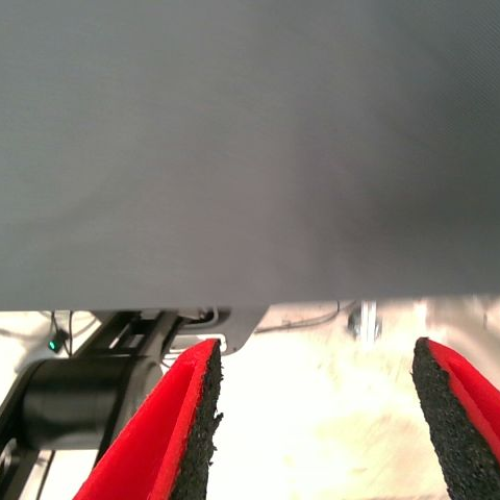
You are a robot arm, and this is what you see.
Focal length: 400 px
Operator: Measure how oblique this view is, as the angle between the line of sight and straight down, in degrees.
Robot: 32
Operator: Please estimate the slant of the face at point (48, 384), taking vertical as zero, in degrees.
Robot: 18
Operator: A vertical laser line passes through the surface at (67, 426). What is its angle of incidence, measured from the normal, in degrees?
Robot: 25
